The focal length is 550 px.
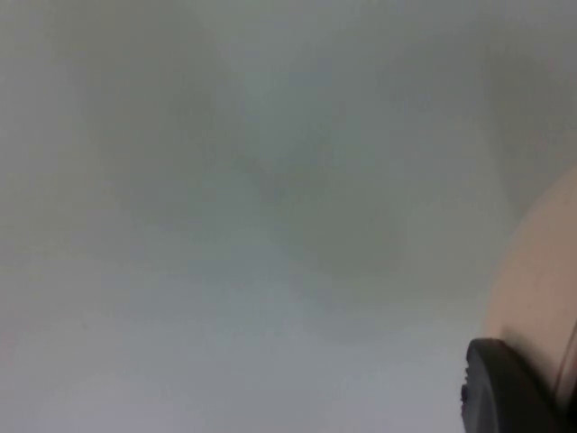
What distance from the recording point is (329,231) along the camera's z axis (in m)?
0.24

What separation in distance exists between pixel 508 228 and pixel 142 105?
0.17 metres

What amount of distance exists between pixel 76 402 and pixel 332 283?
5.06 inches

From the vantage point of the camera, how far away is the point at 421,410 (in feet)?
0.84

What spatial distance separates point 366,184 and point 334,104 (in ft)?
0.12

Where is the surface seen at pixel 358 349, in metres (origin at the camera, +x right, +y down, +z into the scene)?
(0.030, 0.056, 0.253)

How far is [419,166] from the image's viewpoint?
24.2 cm

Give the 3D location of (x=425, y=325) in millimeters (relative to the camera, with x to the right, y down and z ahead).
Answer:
(60, 45, 252)

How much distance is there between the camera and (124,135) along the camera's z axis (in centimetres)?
23.9

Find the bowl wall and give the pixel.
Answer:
(536, 289)

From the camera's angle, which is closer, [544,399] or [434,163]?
[544,399]

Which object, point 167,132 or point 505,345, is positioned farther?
point 167,132

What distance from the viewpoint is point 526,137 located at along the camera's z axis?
9.50 inches

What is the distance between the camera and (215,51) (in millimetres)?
235

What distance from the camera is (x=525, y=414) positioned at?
0.283 ft

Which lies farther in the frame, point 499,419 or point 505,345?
point 505,345

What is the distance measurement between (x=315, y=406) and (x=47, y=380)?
12.2 cm

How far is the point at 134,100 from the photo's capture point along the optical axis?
0.24 m
